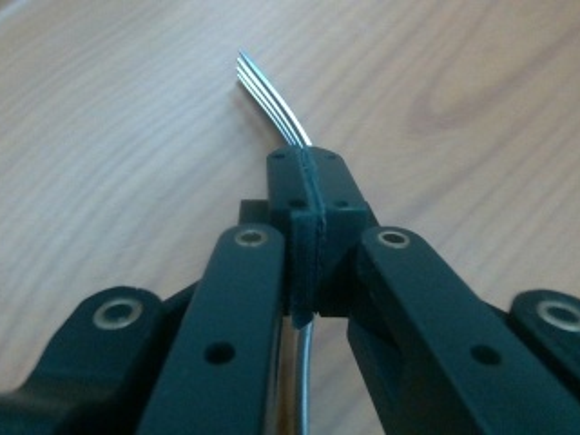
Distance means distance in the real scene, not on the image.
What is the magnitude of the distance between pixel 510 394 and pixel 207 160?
0.098 meters

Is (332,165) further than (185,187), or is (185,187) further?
(185,187)

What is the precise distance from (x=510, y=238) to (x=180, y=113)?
0.403 feet

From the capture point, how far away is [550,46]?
0.160 m

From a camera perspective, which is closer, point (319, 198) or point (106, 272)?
point (319, 198)

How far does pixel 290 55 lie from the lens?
13.1 centimetres

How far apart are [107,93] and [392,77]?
9.4cm

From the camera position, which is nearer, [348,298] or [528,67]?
[348,298]

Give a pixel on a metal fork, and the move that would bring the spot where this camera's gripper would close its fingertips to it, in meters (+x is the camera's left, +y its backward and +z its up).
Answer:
(276,100), offset (0.005, -0.018, 0.033)

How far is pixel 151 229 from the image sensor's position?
0.114 meters

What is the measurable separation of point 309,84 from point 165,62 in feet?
0.152

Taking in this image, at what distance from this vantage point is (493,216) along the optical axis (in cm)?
14.5

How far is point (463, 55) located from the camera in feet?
0.487

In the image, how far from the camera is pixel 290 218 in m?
0.077

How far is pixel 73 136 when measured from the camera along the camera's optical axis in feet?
0.363

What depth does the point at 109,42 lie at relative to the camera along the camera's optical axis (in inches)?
4.56

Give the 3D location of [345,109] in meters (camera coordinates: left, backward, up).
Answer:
(-0.018, -0.134, 0.036)

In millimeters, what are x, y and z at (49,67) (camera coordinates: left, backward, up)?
(70, -111, 44)
